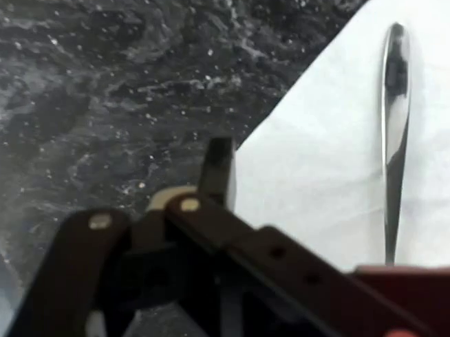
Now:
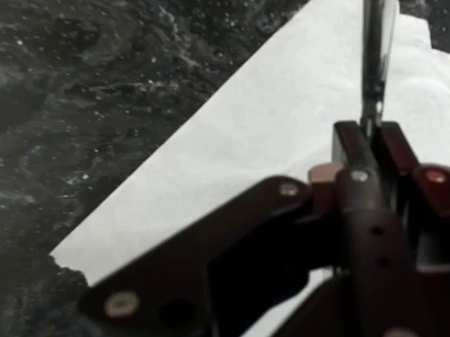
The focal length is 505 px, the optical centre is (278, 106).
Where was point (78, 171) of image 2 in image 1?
[134, 180]
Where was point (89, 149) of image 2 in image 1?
[143, 156]
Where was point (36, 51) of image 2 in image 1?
[74, 51]
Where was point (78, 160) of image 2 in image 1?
[132, 168]
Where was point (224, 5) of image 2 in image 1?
out of view
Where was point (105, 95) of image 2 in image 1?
[156, 95]
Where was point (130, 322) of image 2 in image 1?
on the gripper
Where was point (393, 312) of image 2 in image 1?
on the gripper
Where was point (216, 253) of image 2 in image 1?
on the gripper
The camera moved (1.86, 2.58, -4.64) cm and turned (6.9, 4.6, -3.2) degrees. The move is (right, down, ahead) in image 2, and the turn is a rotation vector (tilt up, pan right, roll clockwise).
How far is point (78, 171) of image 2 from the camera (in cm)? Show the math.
Match in image 1: (134, 180)
Lens distortion: small
Corrected for the turn = (134, 180) rotated by (-6.9, -4.6, 3.2) degrees = (79, 237)
Parallax in y = 237 - 171 = 66 px
Pixels from centre = 237 - 106 = 131 px
Depth = (focal length * move down - pixels from centre * move ahead) / parallax = (505 * 2.58 - 131 * (-4.64)) / 66 = (1302.9 - (-607.84)) / 66 = 1910.74 / 66 = 29.0 cm
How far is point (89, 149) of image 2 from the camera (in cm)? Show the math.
Match in image 1: (143, 156)
Lens distortion: small
Corrected for the turn = (143, 156) rotated by (-6.9, -4.6, 3.2) degrees = (91, 211)
Parallax in y = 211 - 149 = 62 px
Pixels from centre = 211 - 106 = 105 px
Depth = (focal length * move down - pixels from centre * move ahead) / parallax = (505 * 2.58 - 105 * (-4.64)) / 62 = (1302.9 - (-487.2)) / 62 = 1790.1 / 62 = 28.9 cm
